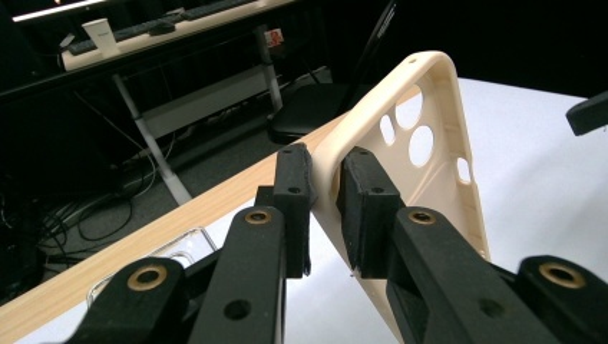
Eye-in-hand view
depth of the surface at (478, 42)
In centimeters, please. 76.6 centimeters.
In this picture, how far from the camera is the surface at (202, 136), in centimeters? 200.4 centimeters.
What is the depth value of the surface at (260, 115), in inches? 82.9 inches.
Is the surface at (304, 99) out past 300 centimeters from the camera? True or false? False.
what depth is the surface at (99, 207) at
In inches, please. 62.3 inches.
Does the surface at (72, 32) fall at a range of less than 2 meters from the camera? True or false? True.
